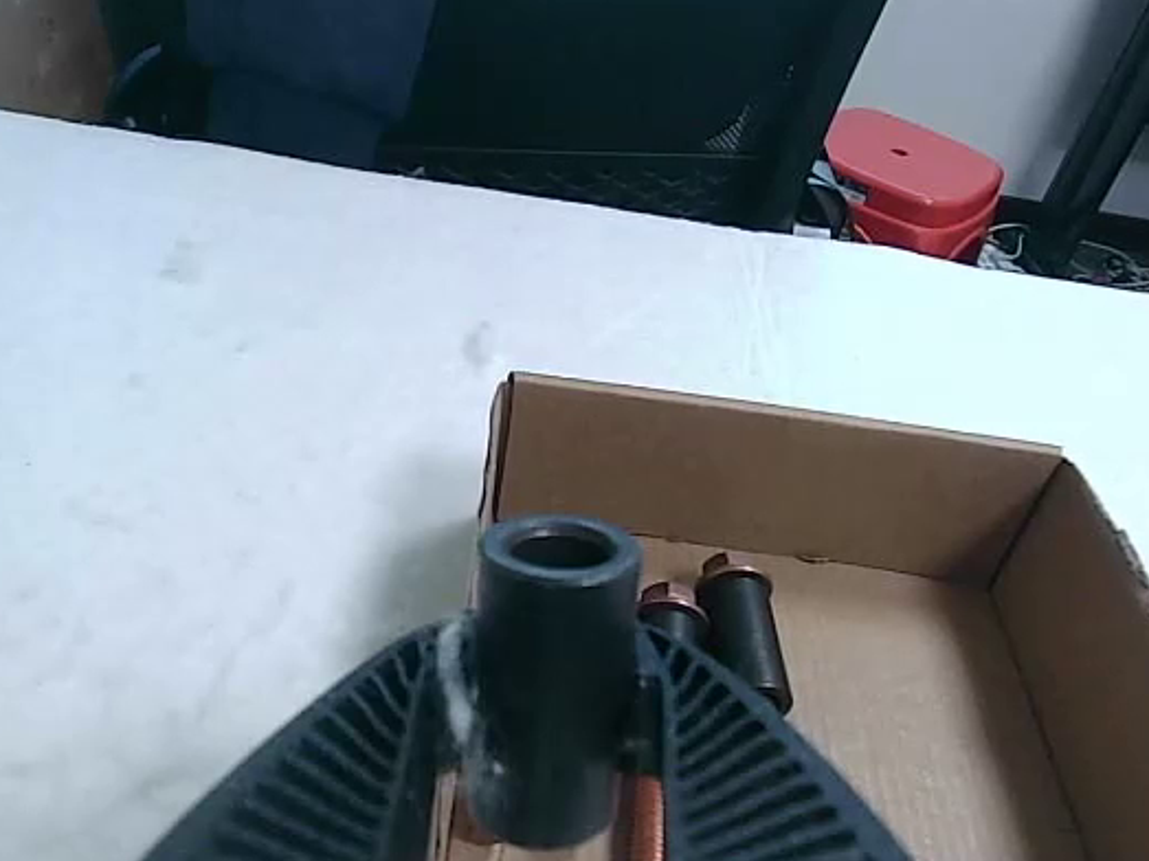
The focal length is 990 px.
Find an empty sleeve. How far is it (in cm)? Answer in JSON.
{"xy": [554, 602], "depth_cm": 11.3}
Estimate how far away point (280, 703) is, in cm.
23.4
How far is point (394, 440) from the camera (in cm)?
31.2
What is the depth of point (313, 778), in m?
0.100
